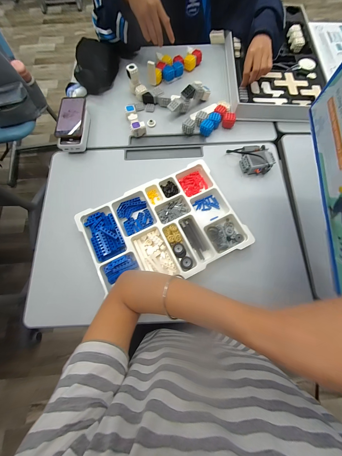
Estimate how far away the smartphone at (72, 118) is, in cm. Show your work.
Edges: (74, 97), (67, 139)
Real size parallel to the image plane ≈ 12.8 cm
Apparent size = √((74 − 67)² + (139 − 97)²) = 43 px
Focal length ≈ 170 px
Depth = focal length × real size ÷ apparent size = 170 × 12.8 ÷ 43 = 50.6 cm
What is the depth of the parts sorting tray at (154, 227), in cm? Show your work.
Edges: (94, 264), (228, 203)
Real size parallel to the image plane ≈ 37.6 cm
Apparent size = √((228 − 94)² + (264 − 203)²) = 147 px
Depth = focal length × real size ÷ apparent size = 170 × 37.6 ÷ 147 = 43.5 cm
